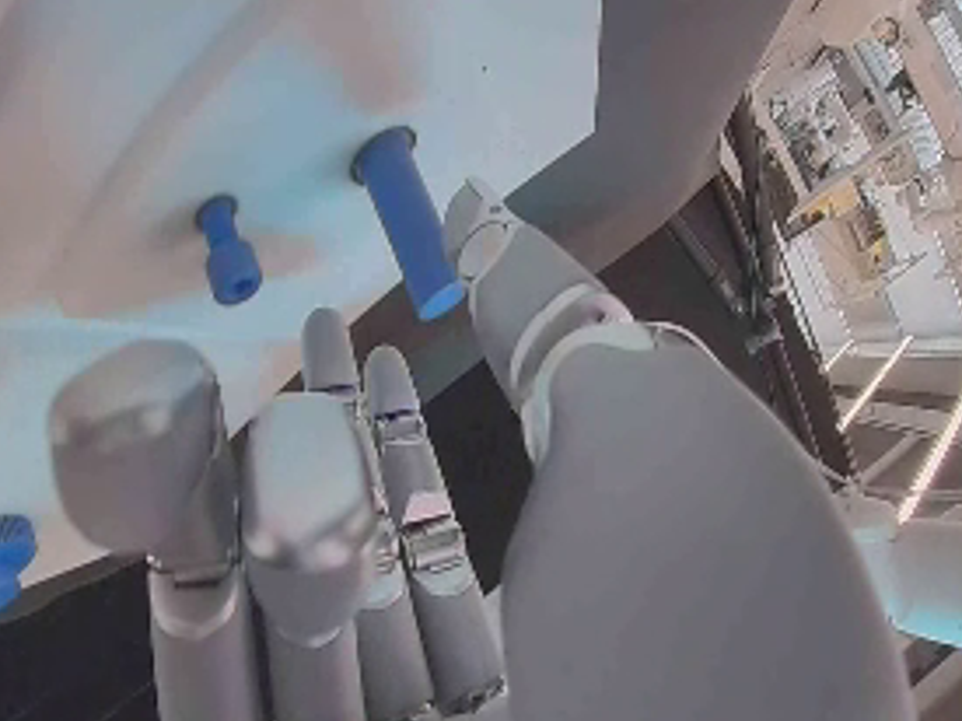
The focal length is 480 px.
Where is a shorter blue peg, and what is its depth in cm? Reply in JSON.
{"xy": [225, 246], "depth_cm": 9.7}
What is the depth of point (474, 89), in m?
0.136
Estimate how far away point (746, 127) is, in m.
0.519
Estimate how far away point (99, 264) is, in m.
0.086
